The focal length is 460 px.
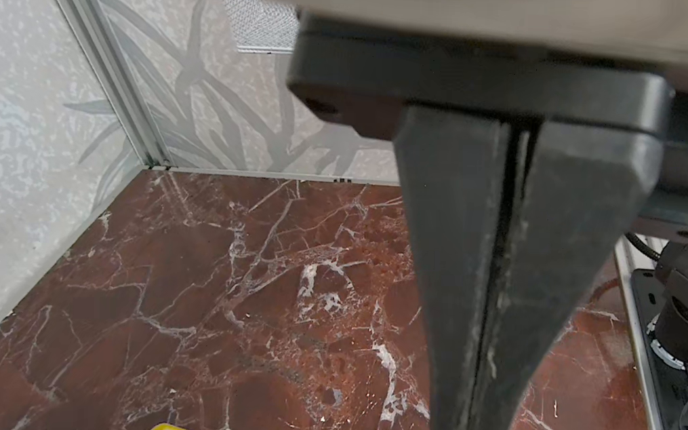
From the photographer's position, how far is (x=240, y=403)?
1.525 ft

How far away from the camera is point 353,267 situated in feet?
1.89

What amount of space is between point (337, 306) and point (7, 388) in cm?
33.6

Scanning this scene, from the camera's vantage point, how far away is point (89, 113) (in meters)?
0.78

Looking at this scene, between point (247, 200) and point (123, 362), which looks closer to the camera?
point (123, 362)

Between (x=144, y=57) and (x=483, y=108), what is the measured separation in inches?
30.99

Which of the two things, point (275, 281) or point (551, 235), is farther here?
point (275, 281)

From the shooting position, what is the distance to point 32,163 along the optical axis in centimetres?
69.9

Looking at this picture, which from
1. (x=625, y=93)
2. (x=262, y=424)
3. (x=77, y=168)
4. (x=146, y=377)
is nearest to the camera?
(x=625, y=93)

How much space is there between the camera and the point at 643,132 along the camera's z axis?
0.07 m

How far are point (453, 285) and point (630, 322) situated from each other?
0.47 metres

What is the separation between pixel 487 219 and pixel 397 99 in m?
0.03

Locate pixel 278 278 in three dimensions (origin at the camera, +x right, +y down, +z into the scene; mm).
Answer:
(-74, 76, 585)

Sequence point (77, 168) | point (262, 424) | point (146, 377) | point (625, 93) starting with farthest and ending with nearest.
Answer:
point (77, 168) → point (146, 377) → point (262, 424) → point (625, 93)

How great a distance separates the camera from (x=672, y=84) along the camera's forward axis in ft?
0.25

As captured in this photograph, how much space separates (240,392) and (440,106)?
0.45m

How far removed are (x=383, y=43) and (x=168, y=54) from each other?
0.74 metres

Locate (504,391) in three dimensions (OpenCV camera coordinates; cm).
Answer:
(3.1, 3.2, 8.0)

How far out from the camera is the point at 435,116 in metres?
0.08

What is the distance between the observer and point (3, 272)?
656 mm

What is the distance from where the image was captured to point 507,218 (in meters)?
0.08

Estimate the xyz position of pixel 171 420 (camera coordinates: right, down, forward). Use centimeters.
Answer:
(-15.9, 18.6, 46.4)

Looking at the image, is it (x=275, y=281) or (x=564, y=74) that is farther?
(x=275, y=281)
